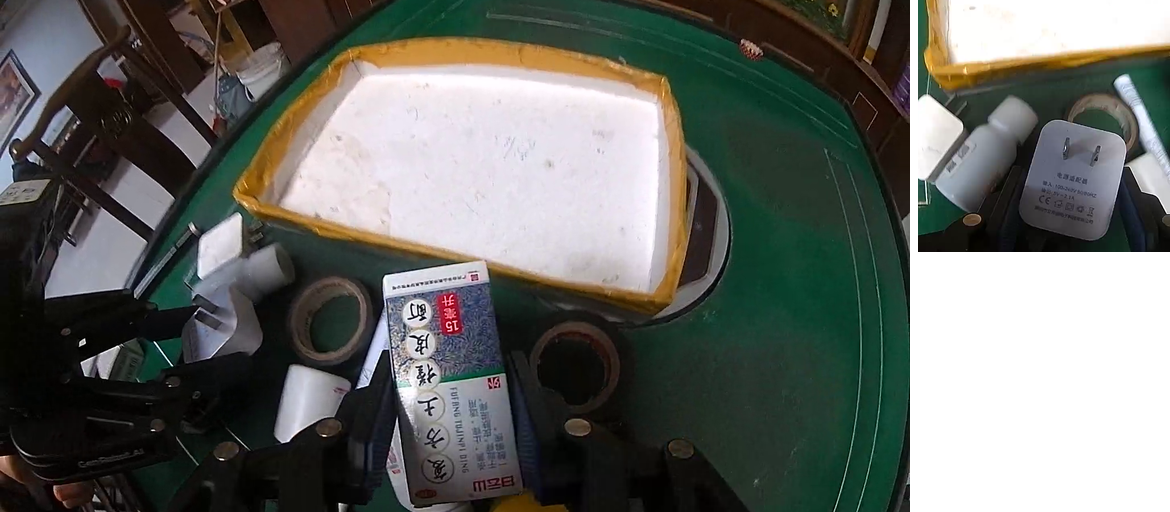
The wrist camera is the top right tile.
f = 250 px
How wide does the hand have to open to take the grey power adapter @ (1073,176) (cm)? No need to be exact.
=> 4 cm
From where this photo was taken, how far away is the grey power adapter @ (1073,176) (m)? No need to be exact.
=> 0.10 m
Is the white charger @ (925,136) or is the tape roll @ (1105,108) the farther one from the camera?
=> The tape roll
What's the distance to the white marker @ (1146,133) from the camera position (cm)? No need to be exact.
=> 18 cm
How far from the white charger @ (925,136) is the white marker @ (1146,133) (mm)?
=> 157 mm
